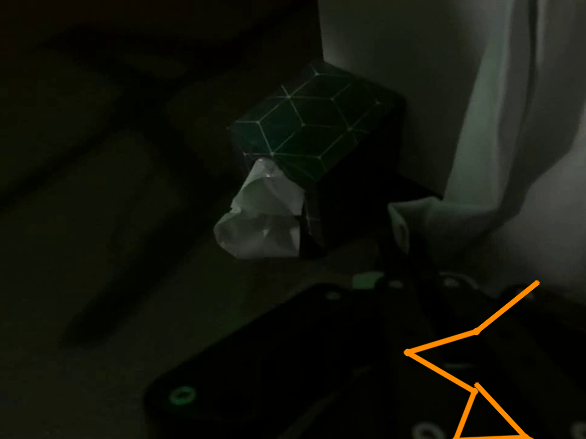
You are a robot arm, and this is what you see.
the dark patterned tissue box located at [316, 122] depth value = 42cm
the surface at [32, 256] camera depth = 53cm
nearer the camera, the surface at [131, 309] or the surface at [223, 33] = the surface at [131, 309]
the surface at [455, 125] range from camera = 41cm
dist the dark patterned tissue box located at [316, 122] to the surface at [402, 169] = 14cm
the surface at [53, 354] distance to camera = 45cm
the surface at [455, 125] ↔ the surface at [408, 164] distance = 9cm
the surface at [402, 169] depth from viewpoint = 50cm
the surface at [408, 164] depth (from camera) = 49cm
